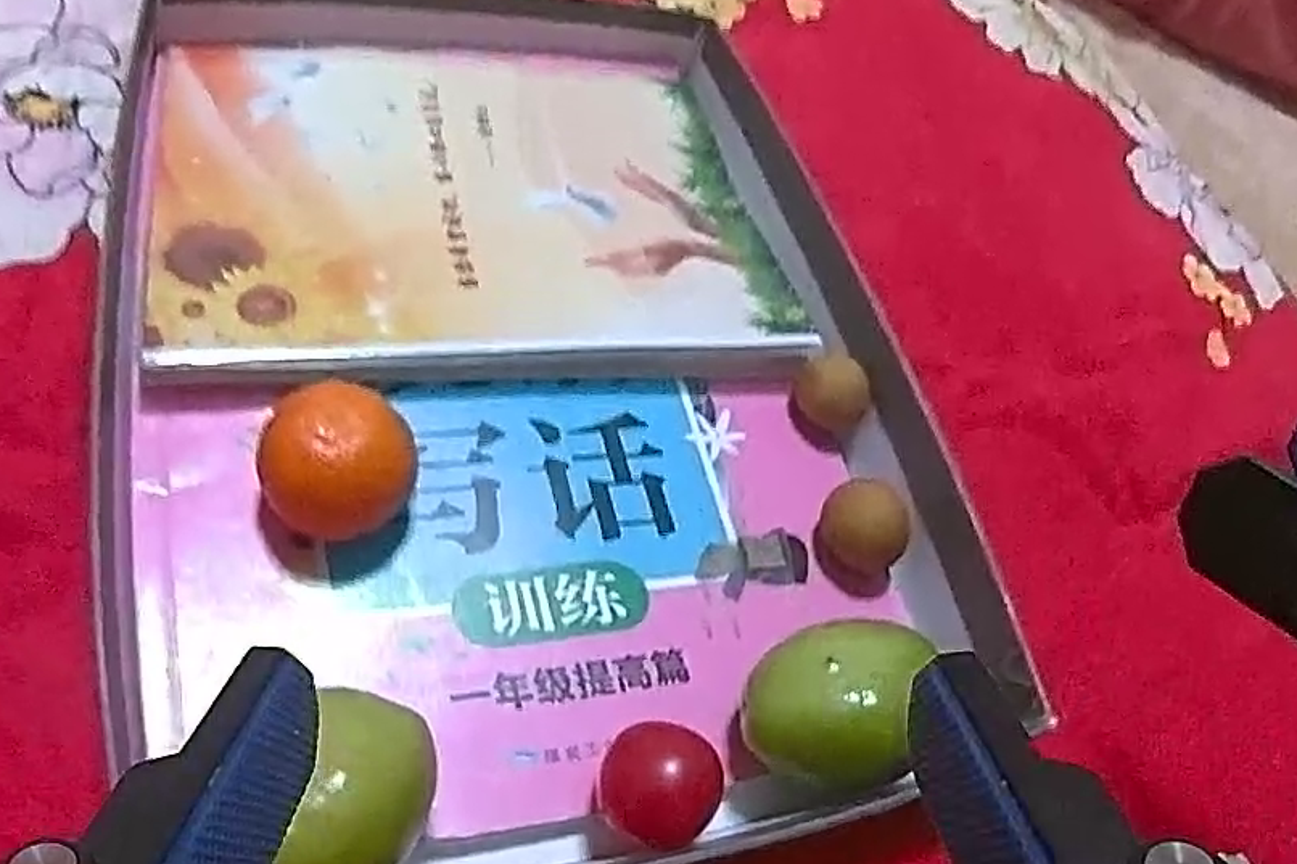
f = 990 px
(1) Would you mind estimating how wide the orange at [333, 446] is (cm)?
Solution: Probably around 3.8 cm.
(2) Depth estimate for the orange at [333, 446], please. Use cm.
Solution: 22.3 cm, roughly.
